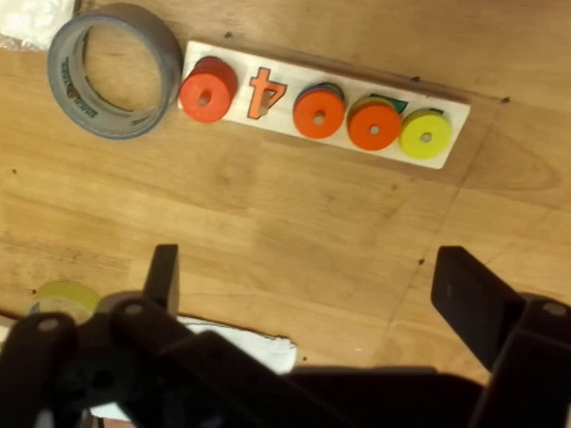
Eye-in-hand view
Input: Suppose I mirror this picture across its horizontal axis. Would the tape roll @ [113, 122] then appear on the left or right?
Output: left
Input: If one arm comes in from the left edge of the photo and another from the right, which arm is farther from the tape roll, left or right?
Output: right
